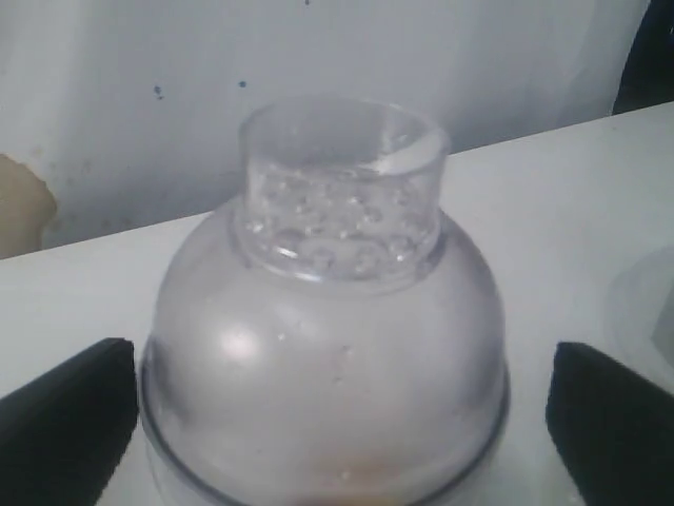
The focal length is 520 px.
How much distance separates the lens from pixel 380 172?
573mm

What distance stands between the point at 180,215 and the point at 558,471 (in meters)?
0.374

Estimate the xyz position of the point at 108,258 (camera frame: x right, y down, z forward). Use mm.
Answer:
(-179, 23, 414)

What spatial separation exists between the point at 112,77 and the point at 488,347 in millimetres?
341

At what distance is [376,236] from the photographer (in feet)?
1.484

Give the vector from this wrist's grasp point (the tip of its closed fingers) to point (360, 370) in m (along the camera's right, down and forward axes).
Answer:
(0.014, 0.056, 0.206)

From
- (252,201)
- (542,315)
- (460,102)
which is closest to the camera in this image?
(542,315)

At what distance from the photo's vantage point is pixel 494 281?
409mm

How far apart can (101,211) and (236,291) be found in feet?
0.534

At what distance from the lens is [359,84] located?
1.683 ft

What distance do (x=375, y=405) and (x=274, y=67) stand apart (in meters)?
0.301

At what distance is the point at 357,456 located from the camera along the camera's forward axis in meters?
0.278

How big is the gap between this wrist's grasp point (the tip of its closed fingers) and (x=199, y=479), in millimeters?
188

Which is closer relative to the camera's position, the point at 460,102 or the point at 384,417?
the point at 384,417

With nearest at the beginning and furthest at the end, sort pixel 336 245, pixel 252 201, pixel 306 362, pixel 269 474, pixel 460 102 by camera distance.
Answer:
1. pixel 269 474
2. pixel 306 362
3. pixel 336 245
4. pixel 252 201
5. pixel 460 102

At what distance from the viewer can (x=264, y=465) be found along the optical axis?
0.893 ft

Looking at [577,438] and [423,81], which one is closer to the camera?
[577,438]

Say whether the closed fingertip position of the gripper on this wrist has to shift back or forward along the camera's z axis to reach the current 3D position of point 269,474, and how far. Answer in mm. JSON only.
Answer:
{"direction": "forward", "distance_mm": 148}

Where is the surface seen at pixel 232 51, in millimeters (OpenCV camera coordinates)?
(-86, -149, 434)

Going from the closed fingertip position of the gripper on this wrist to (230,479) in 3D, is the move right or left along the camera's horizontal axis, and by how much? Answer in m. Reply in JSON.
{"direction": "left", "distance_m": 0.055}

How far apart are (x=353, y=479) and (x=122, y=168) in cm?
31.7

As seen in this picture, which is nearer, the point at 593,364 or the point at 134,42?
the point at 593,364

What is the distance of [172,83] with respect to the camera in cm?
42.5

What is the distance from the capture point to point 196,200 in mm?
498

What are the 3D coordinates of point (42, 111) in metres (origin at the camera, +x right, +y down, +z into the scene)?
(-0.219, -0.089, 0.393)

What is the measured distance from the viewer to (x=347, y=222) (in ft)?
1.533
